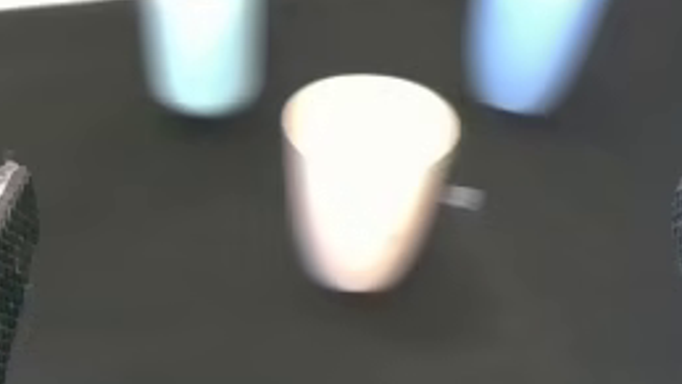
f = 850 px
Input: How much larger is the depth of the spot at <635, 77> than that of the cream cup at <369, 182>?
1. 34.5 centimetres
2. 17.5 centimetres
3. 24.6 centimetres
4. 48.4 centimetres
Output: 3. 24.6 centimetres
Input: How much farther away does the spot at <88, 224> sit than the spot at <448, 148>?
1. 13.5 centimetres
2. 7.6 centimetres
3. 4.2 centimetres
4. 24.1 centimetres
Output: 2. 7.6 centimetres
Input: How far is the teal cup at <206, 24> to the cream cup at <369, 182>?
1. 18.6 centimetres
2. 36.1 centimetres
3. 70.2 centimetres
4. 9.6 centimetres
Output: 1. 18.6 centimetres
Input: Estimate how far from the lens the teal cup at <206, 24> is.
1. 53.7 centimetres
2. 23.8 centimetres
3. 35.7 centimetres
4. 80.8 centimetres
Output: 1. 53.7 centimetres
